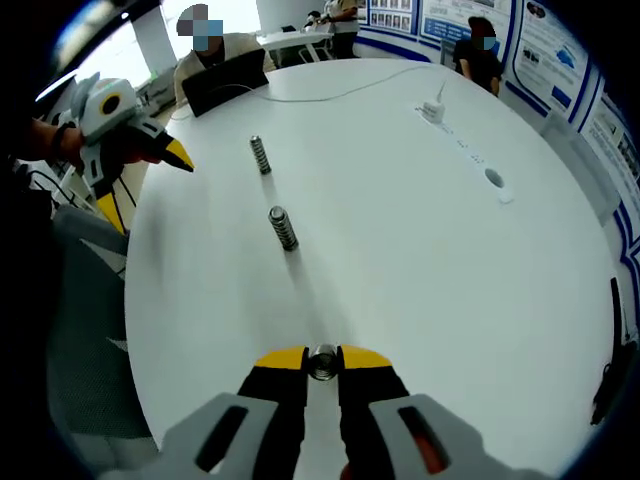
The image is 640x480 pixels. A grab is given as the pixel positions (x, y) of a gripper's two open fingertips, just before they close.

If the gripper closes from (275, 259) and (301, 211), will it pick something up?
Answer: Yes

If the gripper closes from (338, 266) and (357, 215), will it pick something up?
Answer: No

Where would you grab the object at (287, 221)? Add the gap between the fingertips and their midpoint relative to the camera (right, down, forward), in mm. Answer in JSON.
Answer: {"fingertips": [[259, 233], [312, 230]], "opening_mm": 50, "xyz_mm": [-35, -15, 189]}

